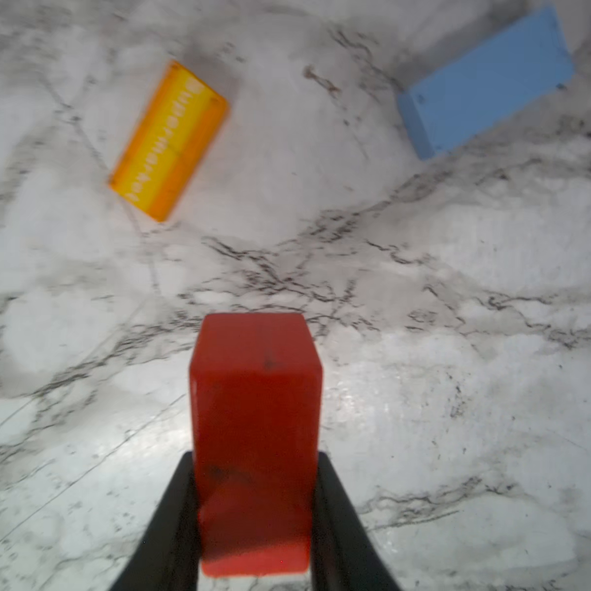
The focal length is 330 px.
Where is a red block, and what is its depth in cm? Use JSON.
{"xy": [253, 366], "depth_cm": 7.3}
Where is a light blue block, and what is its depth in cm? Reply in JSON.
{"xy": [519, 64], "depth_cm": 13.2}
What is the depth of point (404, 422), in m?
0.178
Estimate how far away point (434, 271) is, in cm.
16.3
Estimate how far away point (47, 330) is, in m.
0.176
